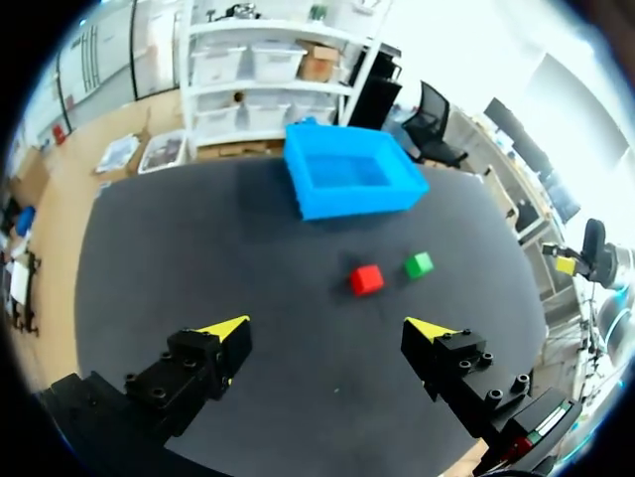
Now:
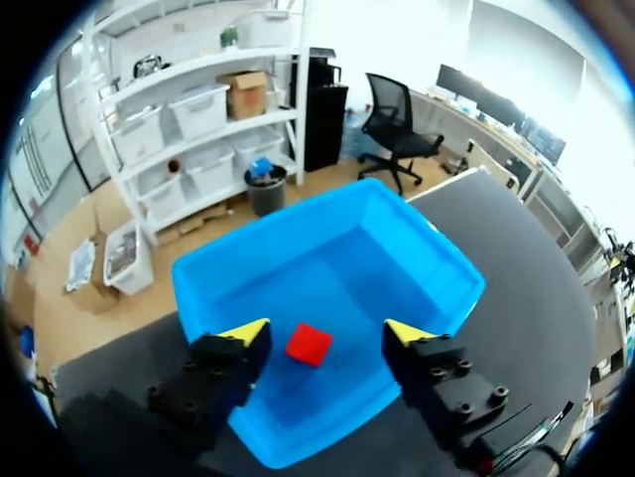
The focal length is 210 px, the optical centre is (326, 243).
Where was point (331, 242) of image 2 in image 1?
[356, 158]
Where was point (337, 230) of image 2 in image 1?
[361, 152]
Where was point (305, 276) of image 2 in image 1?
[338, 164]
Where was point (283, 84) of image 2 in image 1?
[348, 65]
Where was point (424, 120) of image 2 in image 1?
[461, 139]
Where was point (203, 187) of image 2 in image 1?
[254, 123]
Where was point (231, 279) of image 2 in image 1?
[304, 149]
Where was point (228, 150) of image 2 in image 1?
[286, 101]
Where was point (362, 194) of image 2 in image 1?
[377, 140]
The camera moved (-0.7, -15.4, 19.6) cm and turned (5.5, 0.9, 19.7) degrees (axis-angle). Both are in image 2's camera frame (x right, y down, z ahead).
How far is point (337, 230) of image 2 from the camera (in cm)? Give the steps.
Same point in image 1: (361, 152)
Lens distortion: too large to triangulate
Depth ≈ 24.5 cm
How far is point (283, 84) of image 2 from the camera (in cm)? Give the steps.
Same point in image 1: (348, 65)
Lens distortion: too large to triangulate
Depth ≈ 119.3 cm
